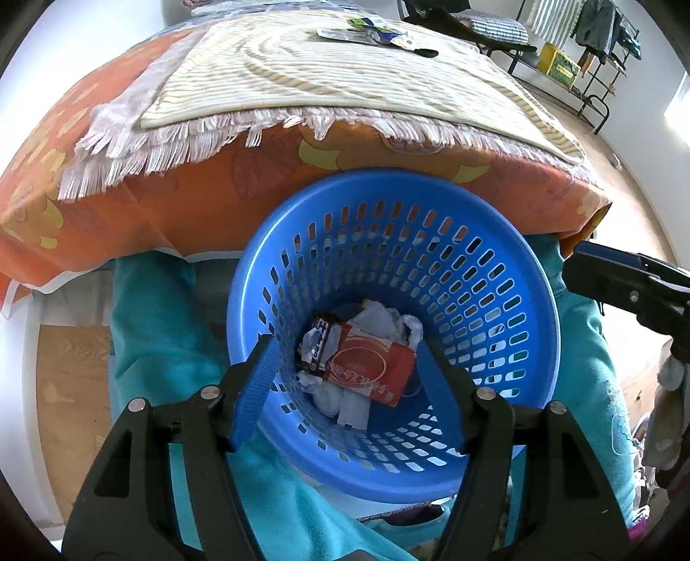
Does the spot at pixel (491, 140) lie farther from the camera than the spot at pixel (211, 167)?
yes
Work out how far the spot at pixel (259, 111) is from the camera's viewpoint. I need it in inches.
5.9
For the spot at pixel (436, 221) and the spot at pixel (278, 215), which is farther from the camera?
spot at pixel (436, 221)
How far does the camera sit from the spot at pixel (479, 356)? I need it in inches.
10.1
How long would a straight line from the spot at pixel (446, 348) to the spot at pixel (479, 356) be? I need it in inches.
3.0
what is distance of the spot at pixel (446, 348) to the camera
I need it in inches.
13.1
